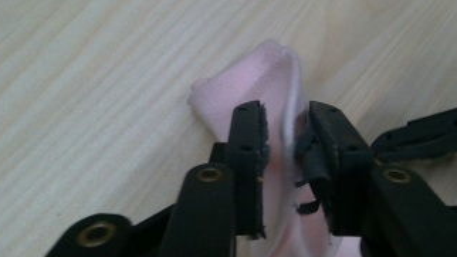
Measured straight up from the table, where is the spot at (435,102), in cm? ~0.0 cm
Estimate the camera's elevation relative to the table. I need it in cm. ~15.0 cm
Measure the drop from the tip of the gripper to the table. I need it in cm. ~4.2 cm
